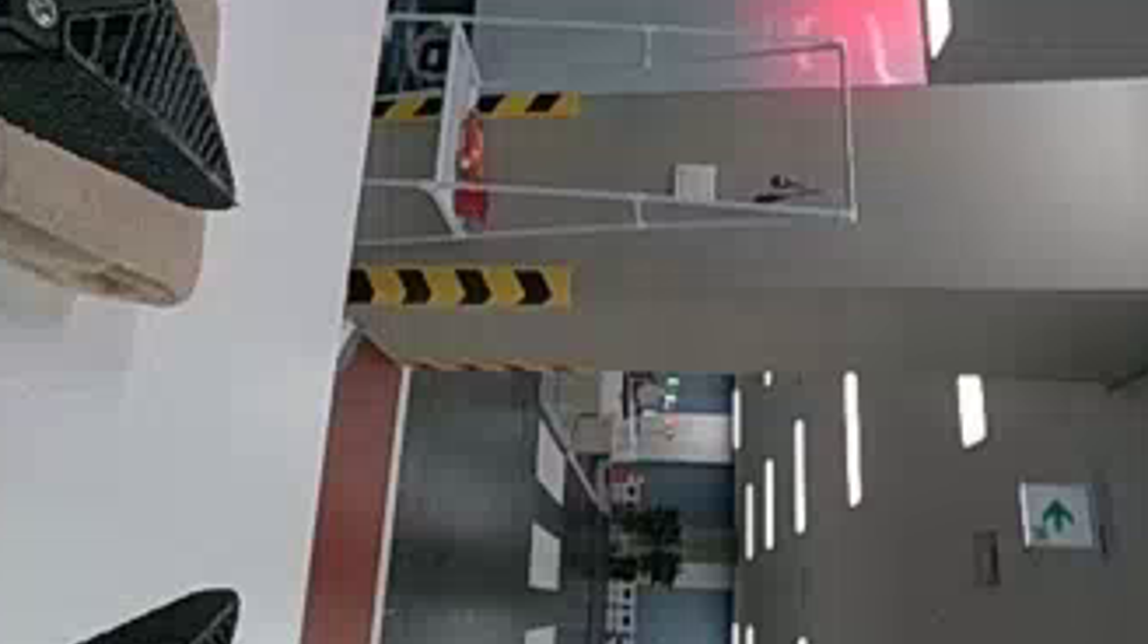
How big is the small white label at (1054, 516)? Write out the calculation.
Physical size ≈ 24.0 cm
Endpoints: (1023, 516), (1093, 516)
Size in pixels = 1093 - 1023 = 70 px
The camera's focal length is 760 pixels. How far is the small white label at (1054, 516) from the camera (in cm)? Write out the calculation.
Depth = focal length · physical size / size in pixels = 760 · 24.0 / 70 = 260.6 cm
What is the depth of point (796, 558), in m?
8.775
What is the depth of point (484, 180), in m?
2.449
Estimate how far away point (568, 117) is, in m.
2.480
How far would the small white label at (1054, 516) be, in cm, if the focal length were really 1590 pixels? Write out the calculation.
Depth = focal length · physical size / size in pixels = 1590 · 24.0 / 70 = 545.1 cm
